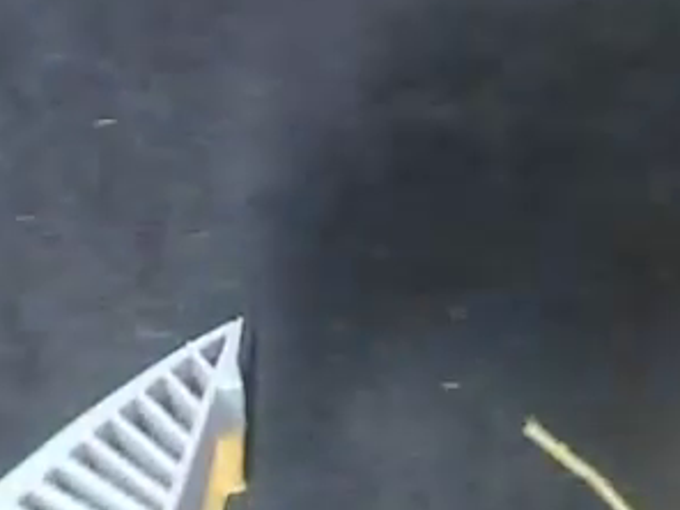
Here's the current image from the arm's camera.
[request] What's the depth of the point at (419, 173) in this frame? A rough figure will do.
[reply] The camera is 5 in from the point at (419, 173).
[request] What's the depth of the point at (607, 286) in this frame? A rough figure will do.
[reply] The camera is 5 in from the point at (607, 286).
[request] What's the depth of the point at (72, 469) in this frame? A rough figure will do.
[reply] The camera is 4 in from the point at (72, 469).
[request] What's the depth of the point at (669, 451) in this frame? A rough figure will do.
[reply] The camera is 6 in from the point at (669, 451).
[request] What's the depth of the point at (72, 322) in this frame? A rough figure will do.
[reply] The camera is 6 in from the point at (72, 322).
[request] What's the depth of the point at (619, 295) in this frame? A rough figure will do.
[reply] The camera is 5 in from the point at (619, 295).
